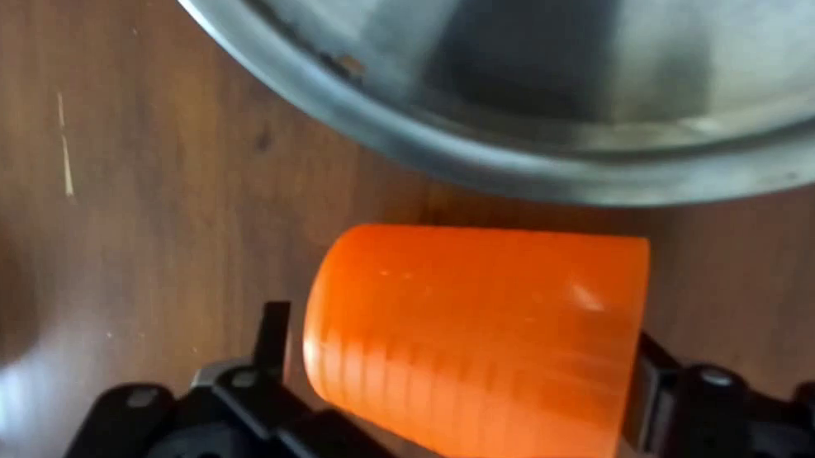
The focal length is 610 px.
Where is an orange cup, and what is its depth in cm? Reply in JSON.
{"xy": [477, 315], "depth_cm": 15.7}
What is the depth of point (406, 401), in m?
0.166
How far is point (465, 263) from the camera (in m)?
0.166
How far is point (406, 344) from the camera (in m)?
0.163
